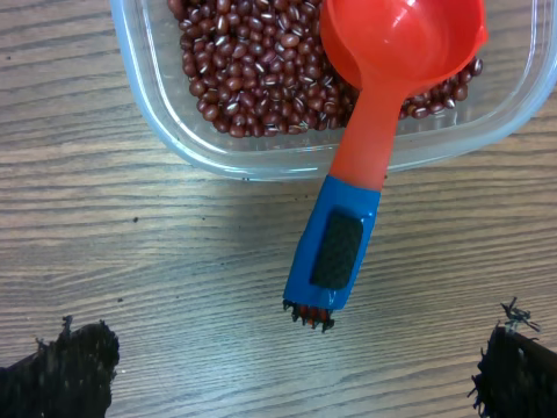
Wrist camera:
camera-to-tub at pixel (157, 110) distance: 135 millimetres
farther object (the scoop at pixel (383, 94) | point (71, 128)): point (71, 128)
estimated depth of point (306, 334): 239 millimetres
camera-nearest of point (50, 354) and point (484, 138): point (50, 354)
depth of point (140, 359): 241 millimetres
